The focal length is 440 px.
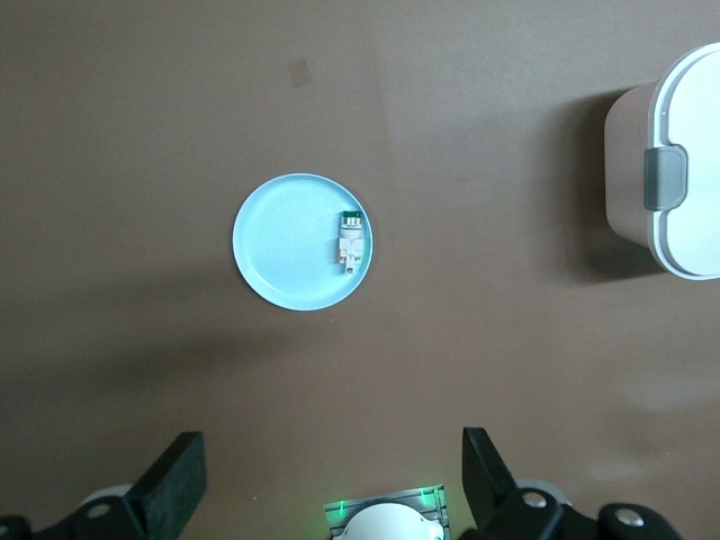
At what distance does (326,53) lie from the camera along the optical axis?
535mm

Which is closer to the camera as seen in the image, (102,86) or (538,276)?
(102,86)

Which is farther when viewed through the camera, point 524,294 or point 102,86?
point 524,294

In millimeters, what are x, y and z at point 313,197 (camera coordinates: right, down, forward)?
(-66, -102, 576)

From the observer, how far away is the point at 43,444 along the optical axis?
25.71 inches

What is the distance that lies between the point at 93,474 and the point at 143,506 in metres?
0.710

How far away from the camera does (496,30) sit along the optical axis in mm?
537

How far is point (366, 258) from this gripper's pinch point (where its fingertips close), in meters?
0.432

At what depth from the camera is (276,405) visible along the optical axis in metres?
0.654

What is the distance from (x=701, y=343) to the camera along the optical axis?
65.7 centimetres

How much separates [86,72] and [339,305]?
16.98 inches

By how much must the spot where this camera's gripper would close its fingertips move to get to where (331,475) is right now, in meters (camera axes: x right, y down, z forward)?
(-0.041, 0.256, 0.525)

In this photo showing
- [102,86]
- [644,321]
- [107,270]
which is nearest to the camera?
[102,86]

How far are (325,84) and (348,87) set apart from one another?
1.11 inches

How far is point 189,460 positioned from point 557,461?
71.5cm

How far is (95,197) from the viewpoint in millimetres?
567

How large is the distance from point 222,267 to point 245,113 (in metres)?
0.205

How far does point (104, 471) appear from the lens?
67.0 centimetres

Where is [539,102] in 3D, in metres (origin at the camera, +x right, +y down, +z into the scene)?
(0.227, -0.222, 0.560)

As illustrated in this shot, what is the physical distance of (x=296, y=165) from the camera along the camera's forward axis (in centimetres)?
56.8

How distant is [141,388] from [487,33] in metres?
0.678

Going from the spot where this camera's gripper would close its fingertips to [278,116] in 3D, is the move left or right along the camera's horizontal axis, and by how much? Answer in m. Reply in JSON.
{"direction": "left", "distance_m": 0.098}

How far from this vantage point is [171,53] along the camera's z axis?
528mm

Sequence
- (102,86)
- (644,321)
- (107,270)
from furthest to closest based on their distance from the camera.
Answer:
(644,321), (107,270), (102,86)

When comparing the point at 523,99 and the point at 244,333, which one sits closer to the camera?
the point at 523,99

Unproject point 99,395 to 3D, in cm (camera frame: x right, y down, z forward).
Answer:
(-38.9, 17.8, 63.7)

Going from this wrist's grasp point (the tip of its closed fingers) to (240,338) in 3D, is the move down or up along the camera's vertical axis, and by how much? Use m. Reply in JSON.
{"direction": "down", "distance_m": 0.028}
